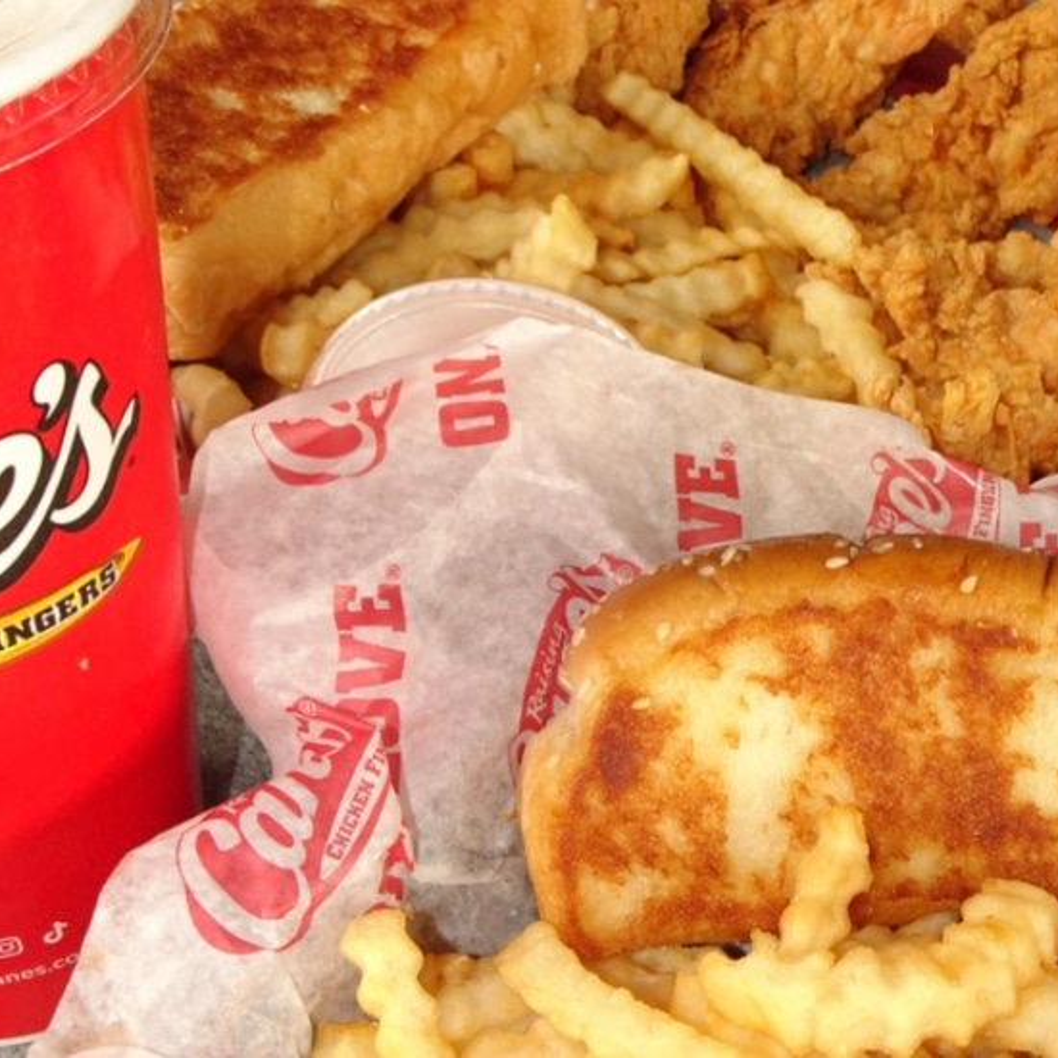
Distance (the fried chicken tender seen at <1055, 320>, the french fry seen at <735, 170>)	7cm
Distance (the surface at <437, 749>, the surface at <941, 601>)	8cm
Distance (the surface at <506, 689>, the surface at <466, 10>)	13cm
measured depth of the fried chicken tender seen at <1055, 320>	47cm
camera-to-french fry seen at <735, 170> distance	50cm
